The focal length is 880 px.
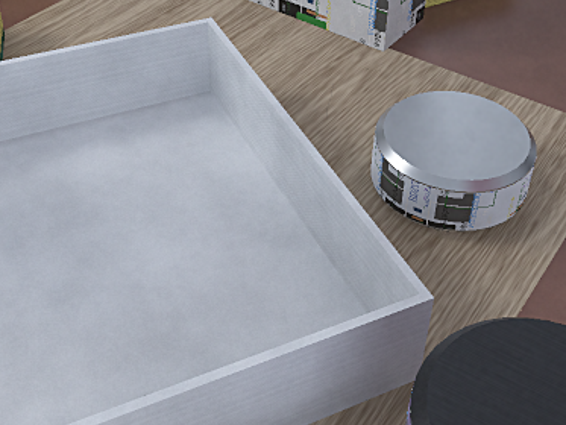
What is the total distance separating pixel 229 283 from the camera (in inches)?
16.46

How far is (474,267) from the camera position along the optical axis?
17.01 inches

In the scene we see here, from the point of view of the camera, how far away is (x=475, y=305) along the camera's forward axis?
41.4cm

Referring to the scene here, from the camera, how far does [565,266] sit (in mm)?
435

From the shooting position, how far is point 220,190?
0.47 metres

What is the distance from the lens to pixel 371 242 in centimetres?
37.9

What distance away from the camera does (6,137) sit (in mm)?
494

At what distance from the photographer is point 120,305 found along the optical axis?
40.7 cm
